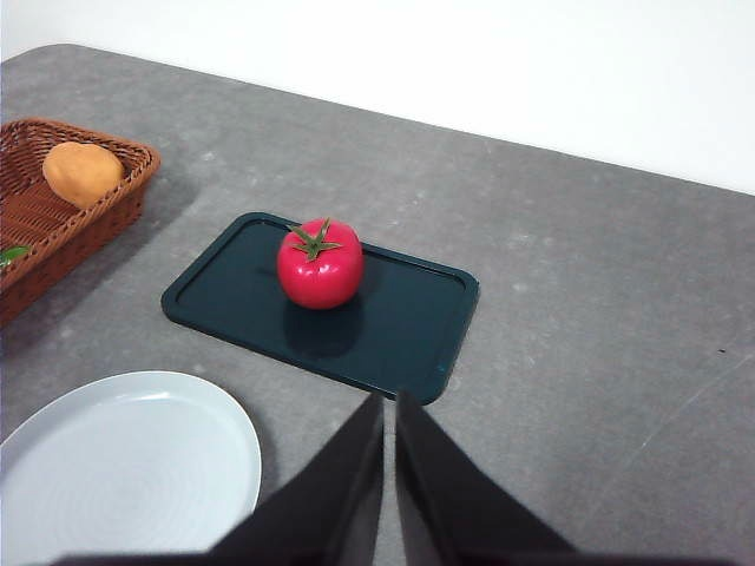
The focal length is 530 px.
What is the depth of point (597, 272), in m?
0.56
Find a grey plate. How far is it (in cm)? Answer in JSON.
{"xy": [119, 466], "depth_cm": 37.7}
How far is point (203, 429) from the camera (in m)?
0.40
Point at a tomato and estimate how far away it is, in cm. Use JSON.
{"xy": [320, 263], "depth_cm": 45.2}
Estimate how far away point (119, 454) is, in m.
0.38
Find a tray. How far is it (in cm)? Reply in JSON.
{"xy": [407, 324], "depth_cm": 48.5}
